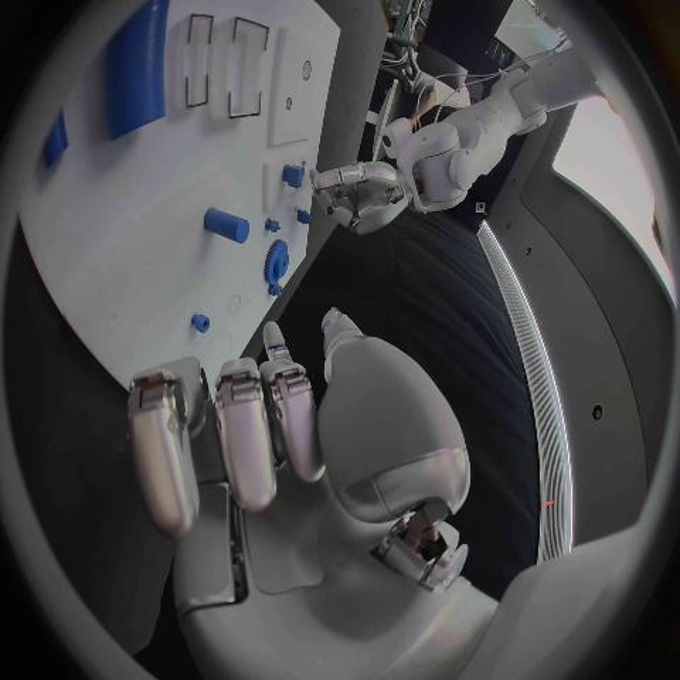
Okay, the surface at (206, 165) versus the surface at (472, 370): which one's closer to the camera?
surface at (206, 165)

Give the depth of the surface at (400, 252) relative to the camera. (Unit: metres)
1.266

Need the farther of the surface at (196, 288) and the surface at (496, 231) from the camera.
surface at (496, 231)

Can you tell me which is farther away, the surface at (480, 414) or the surface at (221, 356)?
surface at (480, 414)

What's the 3D distance the surface at (196, 288) to the surface at (206, 165)? (Unit: metres)
0.084

